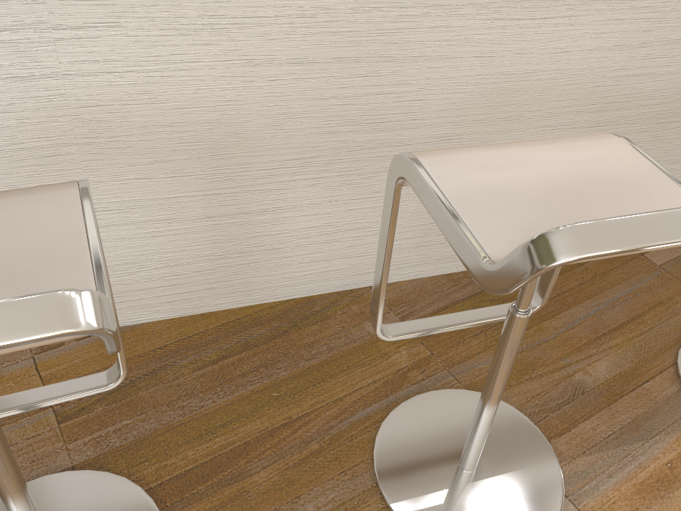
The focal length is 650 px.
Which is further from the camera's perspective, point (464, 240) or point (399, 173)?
point (399, 173)

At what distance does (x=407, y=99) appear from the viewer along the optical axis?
151 cm

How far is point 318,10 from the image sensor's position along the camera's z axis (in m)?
1.32

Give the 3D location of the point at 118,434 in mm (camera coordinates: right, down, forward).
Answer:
(-488, 394, 1436)

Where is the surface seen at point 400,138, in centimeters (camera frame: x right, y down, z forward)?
(15, -28, 157)

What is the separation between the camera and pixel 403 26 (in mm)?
1392

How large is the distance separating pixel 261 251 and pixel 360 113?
0.44m

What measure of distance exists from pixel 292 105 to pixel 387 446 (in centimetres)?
78

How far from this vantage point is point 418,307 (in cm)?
181

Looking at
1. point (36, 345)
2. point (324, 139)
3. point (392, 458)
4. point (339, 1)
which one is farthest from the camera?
point (324, 139)

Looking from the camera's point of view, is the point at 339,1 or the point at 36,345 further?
the point at 339,1

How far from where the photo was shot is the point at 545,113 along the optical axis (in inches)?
65.3

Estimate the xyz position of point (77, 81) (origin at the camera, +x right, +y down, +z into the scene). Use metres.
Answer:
(-0.51, -0.33, 1.26)

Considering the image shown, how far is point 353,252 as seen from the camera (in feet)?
5.79

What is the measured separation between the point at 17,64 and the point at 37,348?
2.36ft

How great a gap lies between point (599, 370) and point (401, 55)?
947mm

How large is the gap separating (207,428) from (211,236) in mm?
454

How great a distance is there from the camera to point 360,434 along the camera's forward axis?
1475 millimetres

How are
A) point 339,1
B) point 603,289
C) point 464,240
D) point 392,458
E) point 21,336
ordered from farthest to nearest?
point 603,289 → point 392,458 → point 339,1 → point 464,240 → point 21,336

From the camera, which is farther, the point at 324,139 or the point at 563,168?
the point at 324,139

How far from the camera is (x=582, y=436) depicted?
4.95 feet

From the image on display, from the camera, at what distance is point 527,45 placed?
1.51m

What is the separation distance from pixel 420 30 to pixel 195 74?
1.61ft
